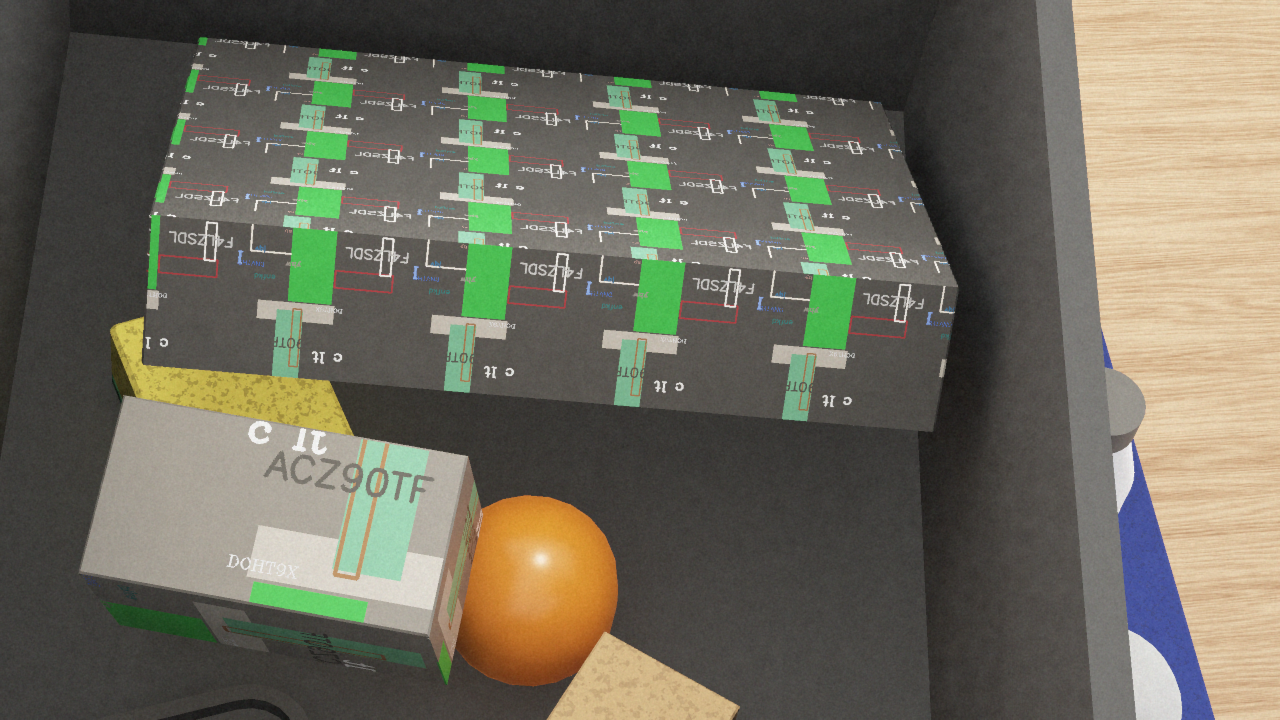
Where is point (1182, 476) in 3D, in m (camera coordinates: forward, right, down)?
(2.337, 0.436, 0.094)

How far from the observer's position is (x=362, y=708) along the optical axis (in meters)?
1.112

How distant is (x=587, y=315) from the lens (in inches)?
41.47

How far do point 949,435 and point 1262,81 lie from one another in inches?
59.93

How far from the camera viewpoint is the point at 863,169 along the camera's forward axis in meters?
1.166

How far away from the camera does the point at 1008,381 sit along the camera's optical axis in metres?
1.058

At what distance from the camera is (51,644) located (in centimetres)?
111.0

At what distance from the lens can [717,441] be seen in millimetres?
1201

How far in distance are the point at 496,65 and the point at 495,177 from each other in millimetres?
195

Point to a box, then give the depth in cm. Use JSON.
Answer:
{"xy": [545, 238], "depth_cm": 105.3}

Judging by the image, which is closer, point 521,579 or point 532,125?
point 521,579

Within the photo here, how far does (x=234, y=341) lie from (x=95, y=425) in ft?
0.465

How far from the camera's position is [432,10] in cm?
126.2

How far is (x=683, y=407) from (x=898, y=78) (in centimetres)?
28.4

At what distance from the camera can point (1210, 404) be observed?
2380 millimetres

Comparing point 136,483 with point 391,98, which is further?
point 391,98

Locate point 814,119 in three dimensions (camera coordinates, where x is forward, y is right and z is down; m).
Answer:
(1.218, 0.073, -0.101)
